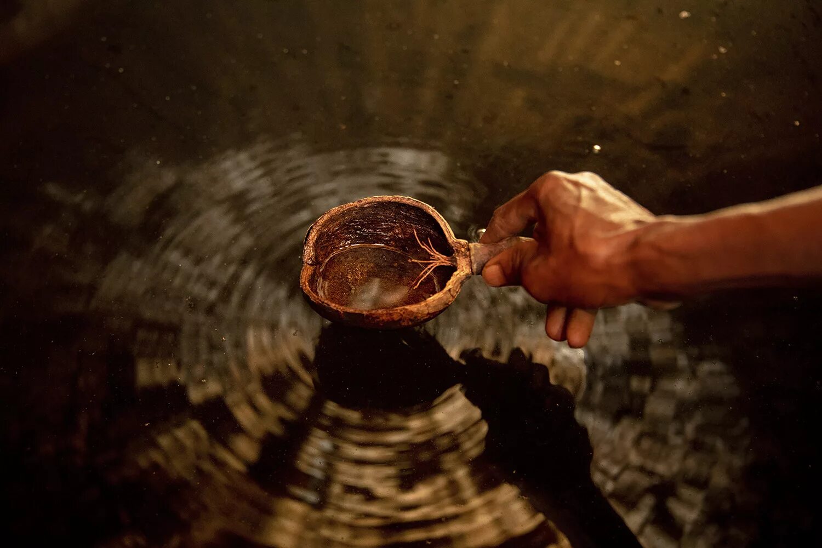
Q1. Does the coconut shell scoop fall at a range of less than 1000 mm from the camera? Answer yes or no.
A1. yes

Q2. What distance separates point (508,91) from the camera in millimeters? Roughly is fine.
A2. 653

Q3. Camera distance of point (567,66) in millimeters? Roughly is fine.
A3. 667

